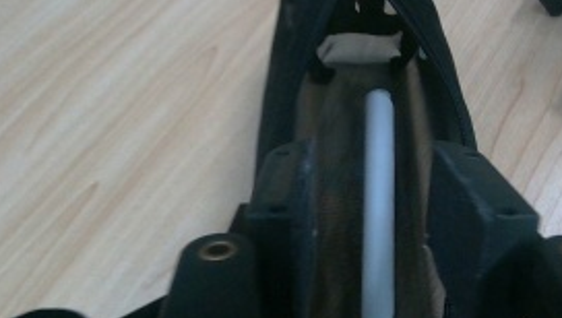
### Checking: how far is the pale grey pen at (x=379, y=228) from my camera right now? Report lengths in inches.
Depth: 7 inches.

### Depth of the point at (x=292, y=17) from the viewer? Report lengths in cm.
It's roughly 18 centimetres from the lens.

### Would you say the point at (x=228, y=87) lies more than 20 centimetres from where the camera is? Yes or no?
Yes

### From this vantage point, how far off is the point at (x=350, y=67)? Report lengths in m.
Estimated at 0.24 metres.

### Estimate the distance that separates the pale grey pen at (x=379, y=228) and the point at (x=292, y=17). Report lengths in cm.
Around 9 centimetres, point to point.

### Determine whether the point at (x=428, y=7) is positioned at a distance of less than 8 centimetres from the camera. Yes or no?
No

